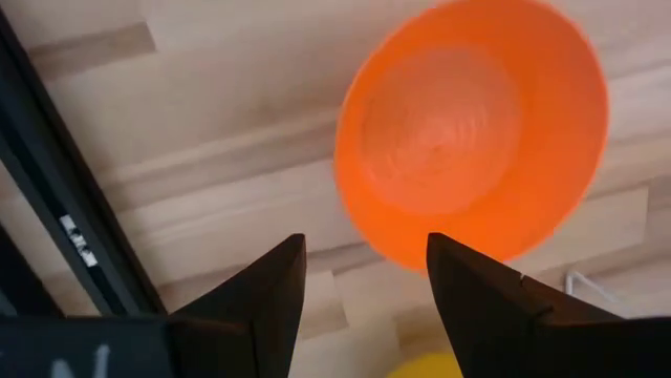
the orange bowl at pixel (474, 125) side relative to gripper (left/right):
right
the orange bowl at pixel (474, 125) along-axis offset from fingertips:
91 millimetres
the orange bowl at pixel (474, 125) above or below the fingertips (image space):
above
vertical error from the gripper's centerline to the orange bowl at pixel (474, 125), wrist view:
up: 26 millimetres
